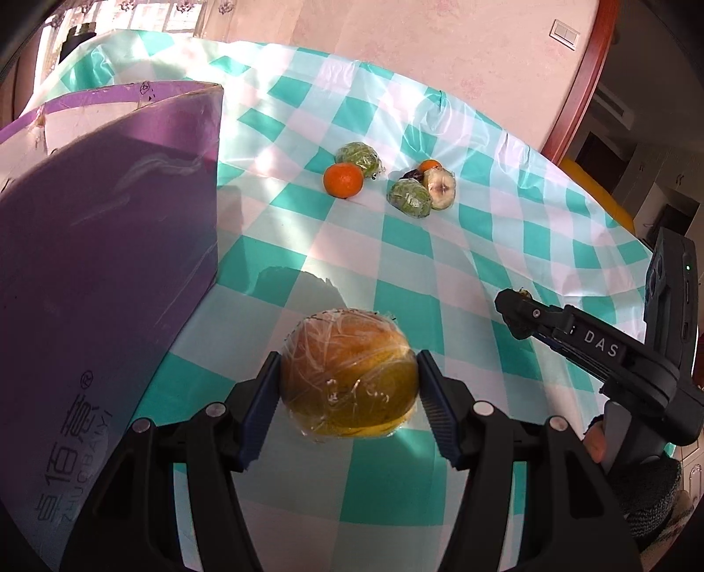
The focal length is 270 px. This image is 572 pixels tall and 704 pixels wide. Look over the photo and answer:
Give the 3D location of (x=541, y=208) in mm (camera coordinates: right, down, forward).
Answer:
(331, -140, 373)

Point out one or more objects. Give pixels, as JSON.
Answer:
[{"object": "purple box", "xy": [100, 273]}, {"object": "film-wrapped yellow fruit", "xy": [349, 391]}]

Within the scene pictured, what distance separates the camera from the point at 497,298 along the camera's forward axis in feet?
0.594

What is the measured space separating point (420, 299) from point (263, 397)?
6.23 inches

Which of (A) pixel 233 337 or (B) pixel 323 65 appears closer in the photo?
(A) pixel 233 337

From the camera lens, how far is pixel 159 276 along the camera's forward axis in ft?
0.307

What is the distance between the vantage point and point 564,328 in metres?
0.106

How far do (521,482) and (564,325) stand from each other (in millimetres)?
110

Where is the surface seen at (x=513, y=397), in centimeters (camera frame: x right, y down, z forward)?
(12.5, 8.3, 16.9)

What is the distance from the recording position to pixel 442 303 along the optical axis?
0.219m

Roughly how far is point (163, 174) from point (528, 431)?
14.8 centimetres

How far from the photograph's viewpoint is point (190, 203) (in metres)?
0.100

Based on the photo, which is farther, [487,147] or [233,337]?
[487,147]

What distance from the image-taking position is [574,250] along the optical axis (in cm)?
34.6

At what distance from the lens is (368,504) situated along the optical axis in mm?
99

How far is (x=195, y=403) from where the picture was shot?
10.9cm

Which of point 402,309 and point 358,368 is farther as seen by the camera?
point 402,309

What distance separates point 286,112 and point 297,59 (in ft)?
0.390
